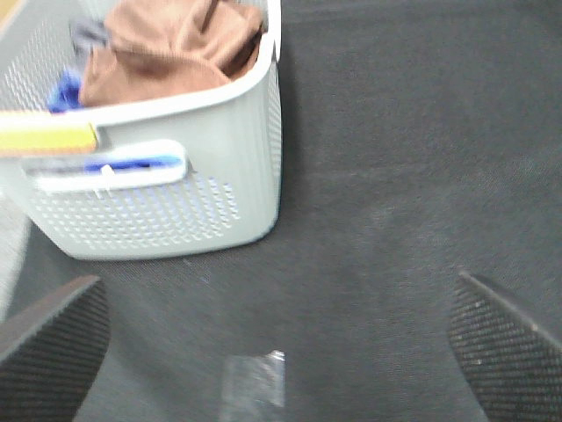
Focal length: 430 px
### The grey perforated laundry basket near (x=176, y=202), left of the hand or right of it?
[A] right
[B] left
[B]

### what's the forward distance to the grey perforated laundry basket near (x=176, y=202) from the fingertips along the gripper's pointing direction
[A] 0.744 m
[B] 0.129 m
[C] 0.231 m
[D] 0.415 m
[C]

